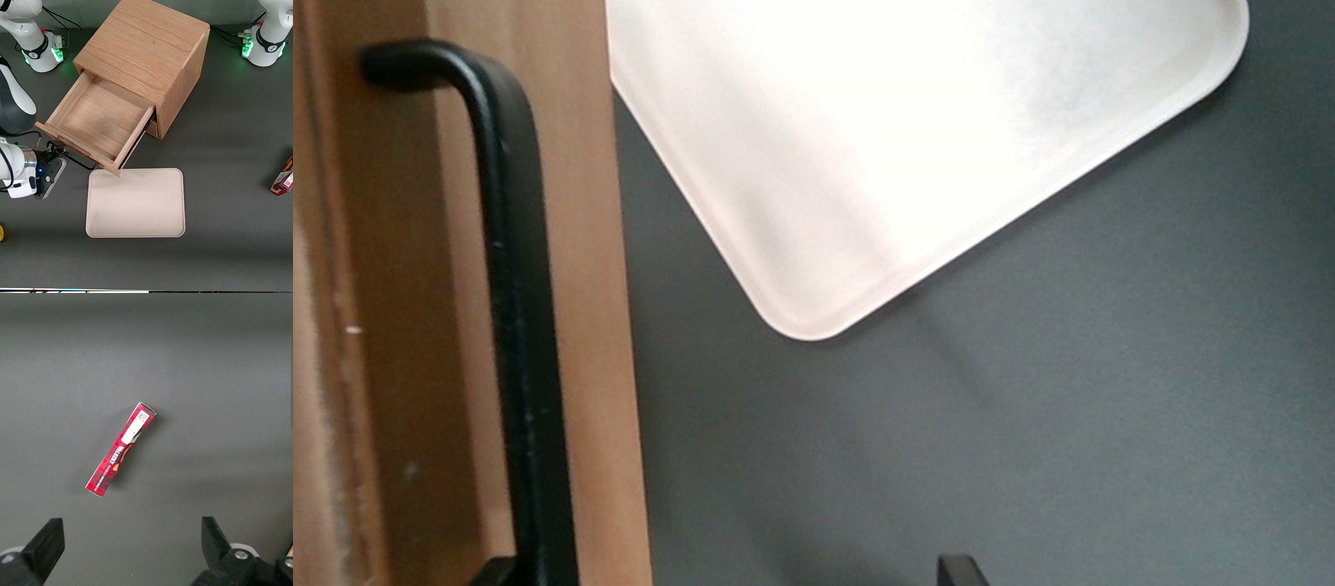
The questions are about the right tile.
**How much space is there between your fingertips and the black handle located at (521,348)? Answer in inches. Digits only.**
2.6

